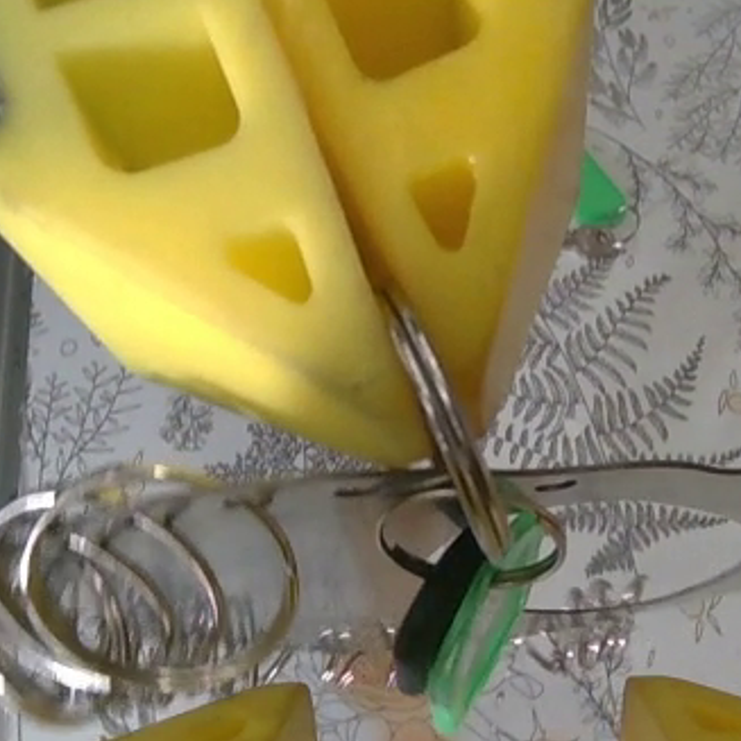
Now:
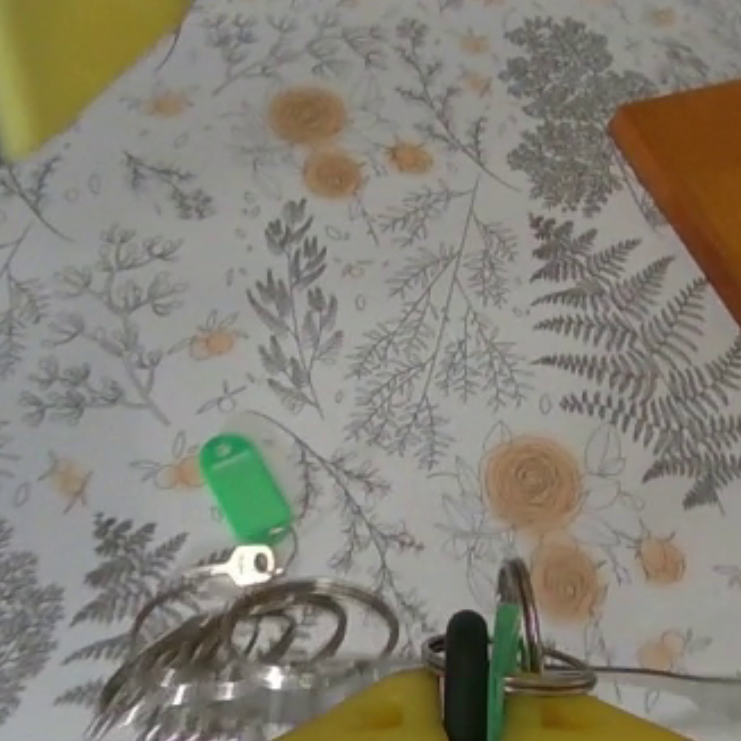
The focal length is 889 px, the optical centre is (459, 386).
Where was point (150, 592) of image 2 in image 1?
hidden
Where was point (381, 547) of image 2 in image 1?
[714, 233]
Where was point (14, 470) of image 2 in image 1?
hidden
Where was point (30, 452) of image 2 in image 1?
hidden
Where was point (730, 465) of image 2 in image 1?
out of view
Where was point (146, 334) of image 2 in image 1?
hidden
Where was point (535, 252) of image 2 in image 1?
out of view
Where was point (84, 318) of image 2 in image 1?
hidden
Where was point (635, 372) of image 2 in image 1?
out of view
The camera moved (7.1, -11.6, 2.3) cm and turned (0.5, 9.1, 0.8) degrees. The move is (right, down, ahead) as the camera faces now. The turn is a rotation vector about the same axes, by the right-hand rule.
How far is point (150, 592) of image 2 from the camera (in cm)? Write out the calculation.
In image 1: hidden, so can't triangulate
Depth by eye ≈ 30.8 cm
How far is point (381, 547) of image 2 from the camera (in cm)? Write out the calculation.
In image 1: (714, 233)
Lens distortion: small
Without the rotation = (714, 233) rotated by (-0.5, -9.1, -0.8) degrees = (564, 243)
Shift in y = 243 - 547 = -304 px
Pixels from centre = 243 - 386 = -143 px
Depth = (focal length × move down - pixels from centre × move ahead) / shift = (889 × (-11.6) - (-143) × 2.3) / (-304) = (-10312.4 - (-328.9)) / (-304) = -9983.5 / (-304) = 32.8 cm
